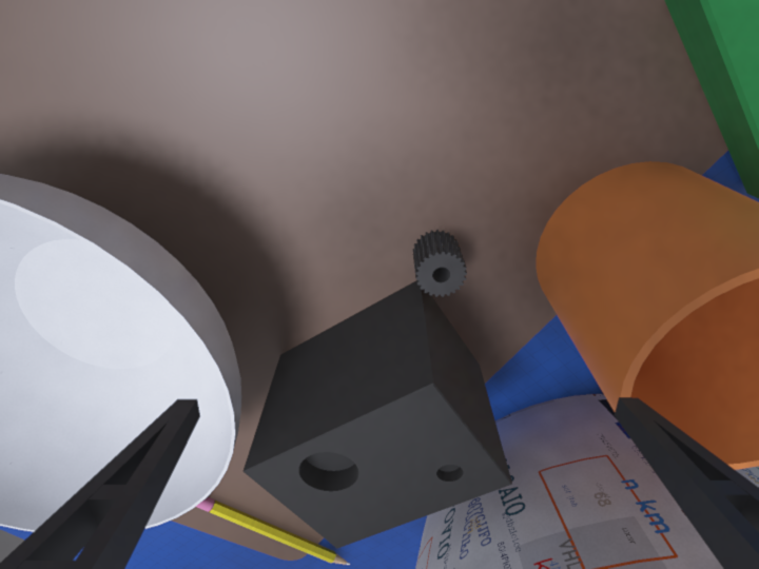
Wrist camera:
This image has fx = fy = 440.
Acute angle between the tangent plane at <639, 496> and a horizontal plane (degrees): 77
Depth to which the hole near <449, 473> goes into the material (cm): 0.5
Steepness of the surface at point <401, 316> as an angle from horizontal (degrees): 90
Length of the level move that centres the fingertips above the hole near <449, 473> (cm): 6.9
